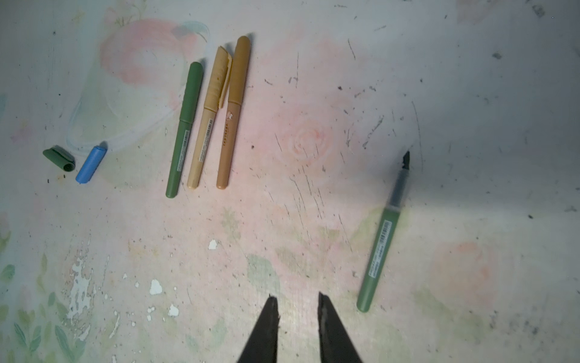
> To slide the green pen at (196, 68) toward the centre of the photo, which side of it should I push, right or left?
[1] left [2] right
1
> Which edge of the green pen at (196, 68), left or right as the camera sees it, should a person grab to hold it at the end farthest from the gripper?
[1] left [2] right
1
